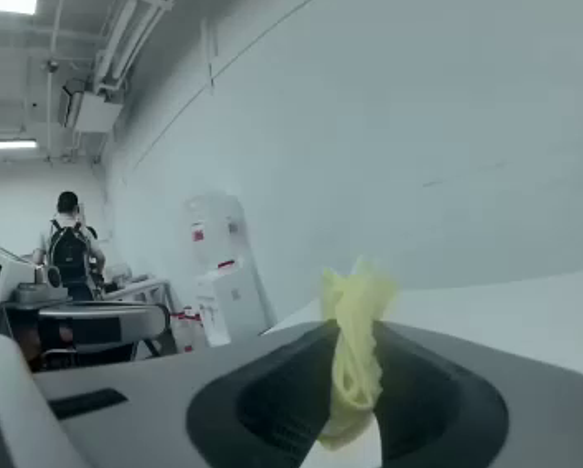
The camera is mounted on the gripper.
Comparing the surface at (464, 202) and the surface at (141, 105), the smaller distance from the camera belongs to the surface at (464, 202).
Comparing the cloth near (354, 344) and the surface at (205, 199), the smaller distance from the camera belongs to the cloth near (354, 344).
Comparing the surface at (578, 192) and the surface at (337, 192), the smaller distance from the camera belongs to the surface at (578, 192).
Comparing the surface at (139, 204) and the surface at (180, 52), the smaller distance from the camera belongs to the surface at (180, 52).
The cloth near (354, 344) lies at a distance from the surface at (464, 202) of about 0.85 metres.
